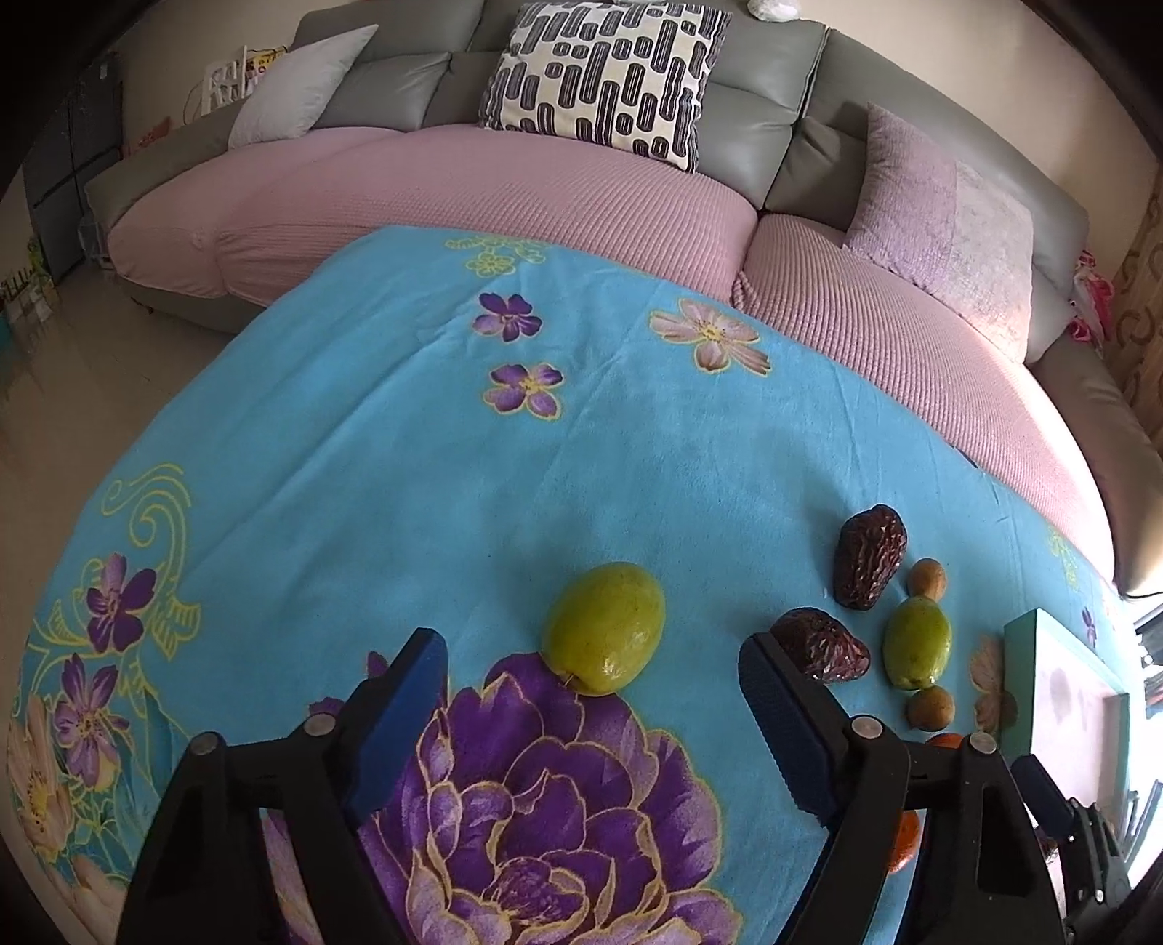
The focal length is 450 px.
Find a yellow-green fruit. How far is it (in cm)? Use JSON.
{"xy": [603, 631], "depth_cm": 14.0}
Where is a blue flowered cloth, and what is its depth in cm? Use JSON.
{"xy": [454, 424], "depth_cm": 20.2}
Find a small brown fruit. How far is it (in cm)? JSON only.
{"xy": [930, 710], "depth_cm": 15.3}
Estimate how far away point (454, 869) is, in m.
0.11
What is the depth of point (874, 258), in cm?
49.8
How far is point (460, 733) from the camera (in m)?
0.14
